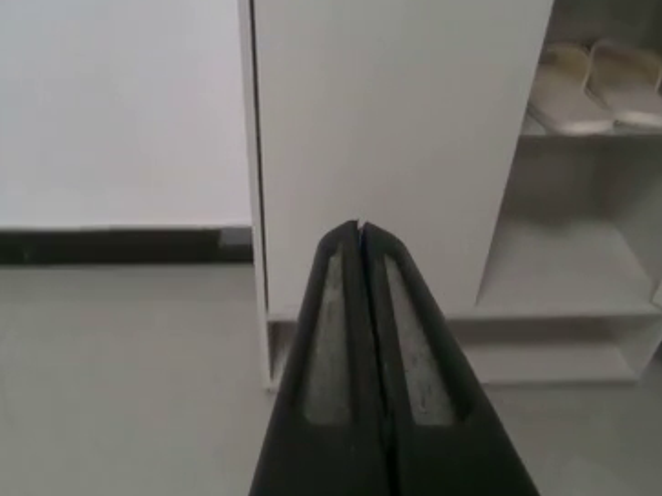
[request] How far away from the viewer does the surface at (106, 155) sit?
[reply] 0.799 m.
[request] Could you estimate how far the surface at (641, 270) is from the camera?
[reply] 0.751 m.
[request] Length of the straight line joining the surface at (283, 254) and the surface at (106, 155)?
[reply] 0.351 m.
[request] For the log: distance between the surface at (517, 259) and the surface at (553, 93)?
[reply] 0.217 m.
[request] What's the depth to the surface at (517, 259)?
[reply] 0.763 m.
[request] Quick check: how far is the surface at (163, 336) from the surface at (641, 270)?
[reply] 0.622 m.
[request] What's the range from the camera to the surface at (553, 93)?
[reply] 0.636 m.
[request] I need to know which is nearer the camera, the surface at (243, 292) or the surface at (283, 254).
[reply] The surface at (283, 254).
